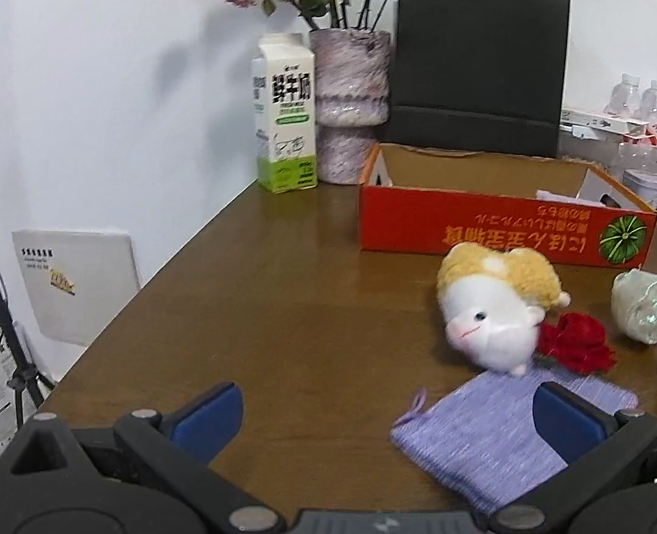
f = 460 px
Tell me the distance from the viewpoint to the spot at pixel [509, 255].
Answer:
About 338 mm
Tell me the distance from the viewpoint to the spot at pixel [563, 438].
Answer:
About 107 mm
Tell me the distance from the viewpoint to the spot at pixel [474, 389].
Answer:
About 271 mm
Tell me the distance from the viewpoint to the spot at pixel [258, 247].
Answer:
About 491 mm
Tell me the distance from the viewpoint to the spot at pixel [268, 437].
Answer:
About 252 mm
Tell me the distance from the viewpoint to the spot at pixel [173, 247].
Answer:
About 946 mm
